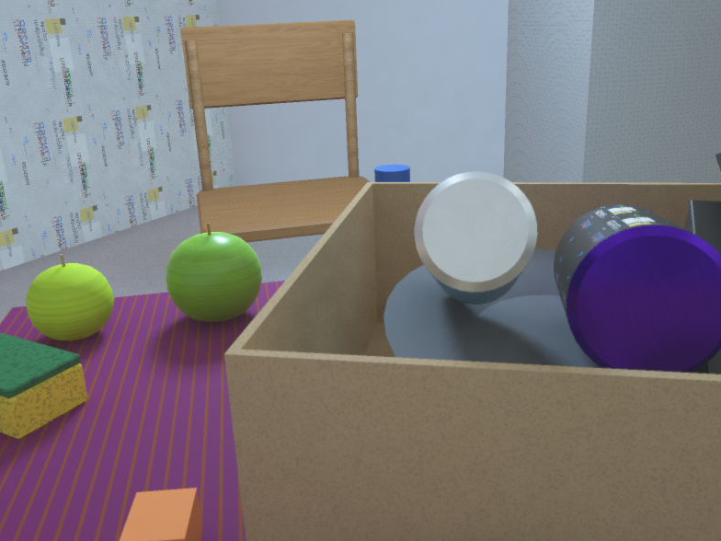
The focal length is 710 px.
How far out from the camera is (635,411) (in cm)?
24.8

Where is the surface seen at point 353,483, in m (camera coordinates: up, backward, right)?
(-0.085, -0.281, -0.003)

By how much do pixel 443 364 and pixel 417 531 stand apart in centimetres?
7.5

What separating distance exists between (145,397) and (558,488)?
1.031 ft

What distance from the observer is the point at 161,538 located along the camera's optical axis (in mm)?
315

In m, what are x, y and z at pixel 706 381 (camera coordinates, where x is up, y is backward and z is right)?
(-0.037, -0.239, 0.117)

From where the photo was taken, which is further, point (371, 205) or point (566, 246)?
point (371, 205)

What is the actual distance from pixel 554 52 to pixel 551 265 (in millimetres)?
1365

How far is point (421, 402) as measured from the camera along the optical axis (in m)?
0.263

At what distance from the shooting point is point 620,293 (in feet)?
1.059

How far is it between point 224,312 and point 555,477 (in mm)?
369

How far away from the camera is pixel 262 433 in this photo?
11.10 inches

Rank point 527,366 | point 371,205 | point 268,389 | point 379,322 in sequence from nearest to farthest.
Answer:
point 527,366
point 268,389
point 371,205
point 379,322

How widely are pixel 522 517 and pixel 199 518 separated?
0.165 meters

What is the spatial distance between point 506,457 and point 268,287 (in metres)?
0.442

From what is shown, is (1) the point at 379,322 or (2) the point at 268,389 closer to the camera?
(2) the point at 268,389

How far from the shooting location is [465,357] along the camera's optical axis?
1.243 feet

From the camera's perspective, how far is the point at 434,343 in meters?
0.381

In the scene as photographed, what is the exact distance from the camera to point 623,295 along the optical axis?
0.323 metres

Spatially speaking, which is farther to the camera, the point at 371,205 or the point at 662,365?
the point at 371,205

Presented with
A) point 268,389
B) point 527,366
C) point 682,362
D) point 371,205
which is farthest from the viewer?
point 371,205

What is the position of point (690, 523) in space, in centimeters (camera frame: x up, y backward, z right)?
(-9.2, -25.8, 12.0)

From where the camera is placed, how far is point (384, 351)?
0.533 meters
